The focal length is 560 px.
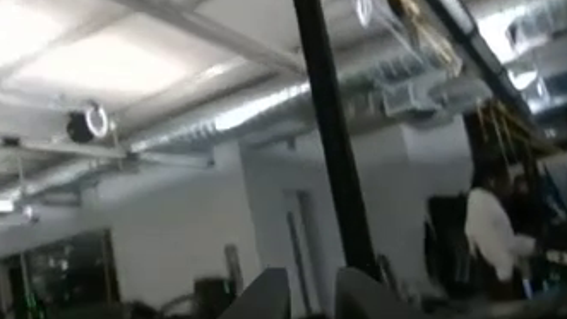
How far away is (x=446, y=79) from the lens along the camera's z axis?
17.712ft

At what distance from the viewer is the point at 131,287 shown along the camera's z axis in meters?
5.198

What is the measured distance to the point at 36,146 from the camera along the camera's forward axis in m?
4.993

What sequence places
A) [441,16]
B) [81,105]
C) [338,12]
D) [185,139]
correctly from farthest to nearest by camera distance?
[185,139]
[81,105]
[338,12]
[441,16]

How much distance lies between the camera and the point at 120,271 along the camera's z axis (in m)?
5.240

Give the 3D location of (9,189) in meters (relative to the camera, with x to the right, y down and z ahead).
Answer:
(-2.677, 0.296, 5.347)

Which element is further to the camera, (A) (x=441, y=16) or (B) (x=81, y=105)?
(B) (x=81, y=105)

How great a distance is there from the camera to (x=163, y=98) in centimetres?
526.2

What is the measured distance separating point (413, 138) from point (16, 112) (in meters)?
3.606

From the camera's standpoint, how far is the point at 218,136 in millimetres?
5582

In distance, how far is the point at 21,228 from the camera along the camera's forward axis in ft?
17.483

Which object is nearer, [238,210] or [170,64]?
[170,64]

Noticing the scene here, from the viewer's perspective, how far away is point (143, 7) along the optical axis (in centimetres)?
365.0

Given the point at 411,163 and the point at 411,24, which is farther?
the point at 411,163

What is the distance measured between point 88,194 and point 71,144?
555 mm

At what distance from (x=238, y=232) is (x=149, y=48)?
6.293 ft

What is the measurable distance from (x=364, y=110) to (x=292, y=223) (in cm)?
129.1

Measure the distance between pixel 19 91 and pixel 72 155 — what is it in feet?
3.325

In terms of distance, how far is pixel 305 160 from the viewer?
565.8 cm

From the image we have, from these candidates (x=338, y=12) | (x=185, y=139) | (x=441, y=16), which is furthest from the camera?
(x=185, y=139)

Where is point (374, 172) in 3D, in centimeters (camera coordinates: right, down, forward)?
(84.3, 12.8, 523.4)

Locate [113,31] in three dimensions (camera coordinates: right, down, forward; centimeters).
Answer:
(-122.4, -91.4, 404.8)

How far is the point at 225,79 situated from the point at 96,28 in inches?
57.61
